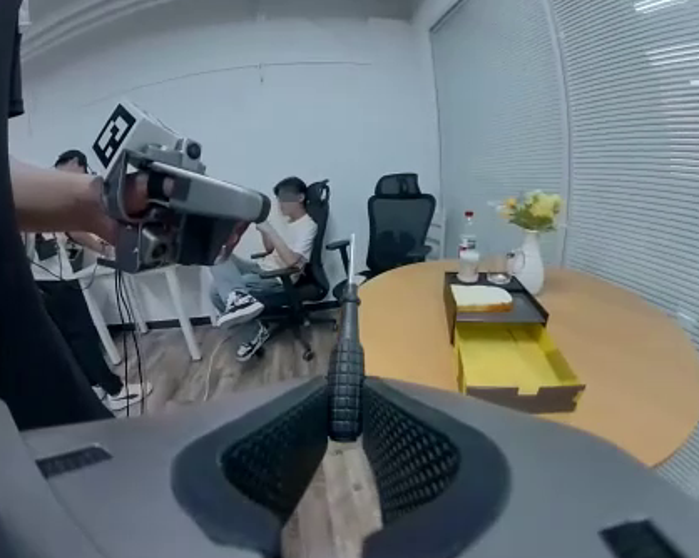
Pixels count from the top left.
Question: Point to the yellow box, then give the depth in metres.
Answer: (519,360), 0.4 meters

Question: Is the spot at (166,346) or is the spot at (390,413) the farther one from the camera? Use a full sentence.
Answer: Of the spot at (166,346) and the spot at (390,413), the one with the larger depth is the spot at (166,346).

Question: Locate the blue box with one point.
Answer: I can't tell, because I don't see any blue box.

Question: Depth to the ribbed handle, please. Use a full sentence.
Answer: In this image, the depth of the ribbed handle is roughly 0.1 meters.

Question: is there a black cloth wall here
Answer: nope

